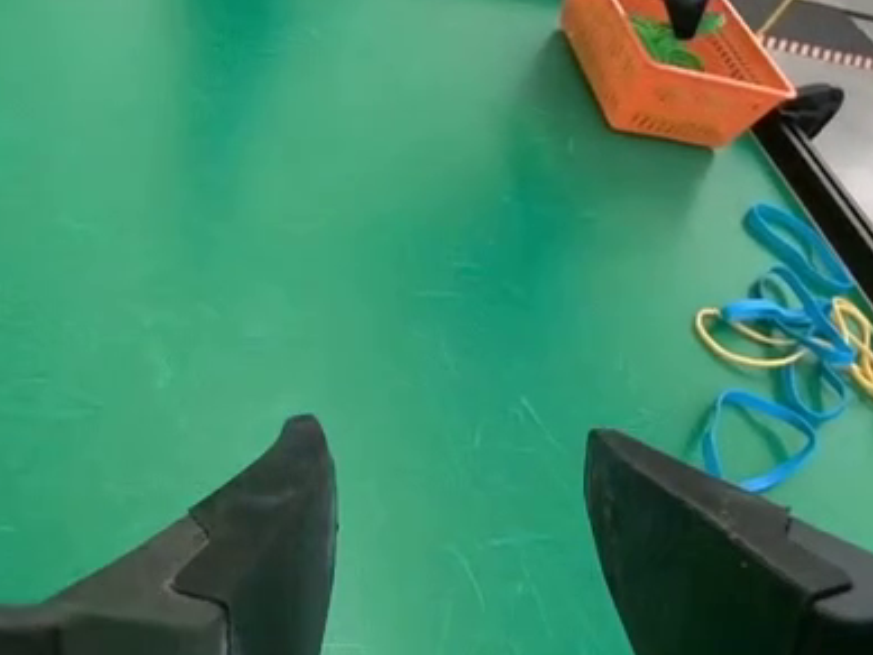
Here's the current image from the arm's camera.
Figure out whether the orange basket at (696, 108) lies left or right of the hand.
right
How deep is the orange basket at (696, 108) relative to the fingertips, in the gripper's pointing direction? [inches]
around 14.8 in
